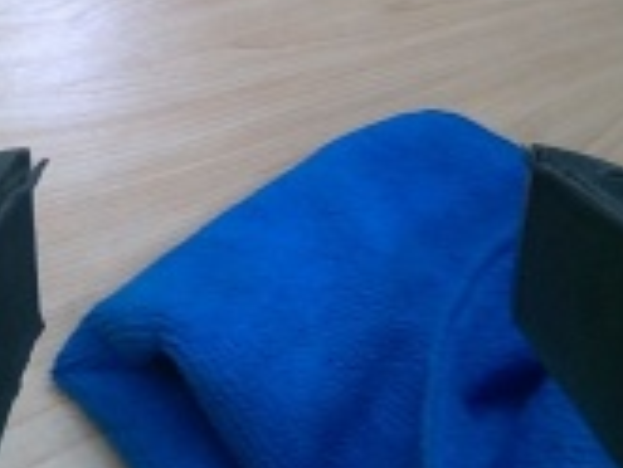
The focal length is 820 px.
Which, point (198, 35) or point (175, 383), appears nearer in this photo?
point (175, 383)

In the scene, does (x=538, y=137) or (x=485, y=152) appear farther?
(x=538, y=137)

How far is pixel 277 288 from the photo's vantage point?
20.4cm

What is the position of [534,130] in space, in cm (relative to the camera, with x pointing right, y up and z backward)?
(8.8, 4.2, -34.1)

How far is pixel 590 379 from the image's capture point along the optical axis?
0.09 m

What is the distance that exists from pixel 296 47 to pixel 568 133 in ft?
0.38

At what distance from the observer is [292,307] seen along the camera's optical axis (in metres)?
0.20

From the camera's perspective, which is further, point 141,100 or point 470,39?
point 470,39

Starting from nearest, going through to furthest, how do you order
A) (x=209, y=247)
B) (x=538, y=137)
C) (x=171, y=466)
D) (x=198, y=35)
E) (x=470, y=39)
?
1. (x=171, y=466)
2. (x=209, y=247)
3. (x=198, y=35)
4. (x=538, y=137)
5. (x=470, y=39)

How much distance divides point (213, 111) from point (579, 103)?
171mm

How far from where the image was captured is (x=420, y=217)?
24.6 cm

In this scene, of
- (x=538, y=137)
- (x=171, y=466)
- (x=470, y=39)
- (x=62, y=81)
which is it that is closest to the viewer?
(x=171, y=466)

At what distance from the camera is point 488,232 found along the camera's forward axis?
25.2cm

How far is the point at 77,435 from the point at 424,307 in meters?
0.09

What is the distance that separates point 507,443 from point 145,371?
0.08 m

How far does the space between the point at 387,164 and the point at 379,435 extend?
0.10 m

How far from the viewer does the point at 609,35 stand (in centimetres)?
42.6

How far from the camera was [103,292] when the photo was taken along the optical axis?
0.22 metres

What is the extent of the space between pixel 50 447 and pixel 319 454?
0.197ft

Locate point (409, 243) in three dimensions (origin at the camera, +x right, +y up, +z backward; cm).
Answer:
(2.6, -0.2, -23.7)

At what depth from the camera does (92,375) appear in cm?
18.9

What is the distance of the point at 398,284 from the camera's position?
224mm

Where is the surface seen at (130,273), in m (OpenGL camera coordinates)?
(-0.050, -0.011, -0.224)
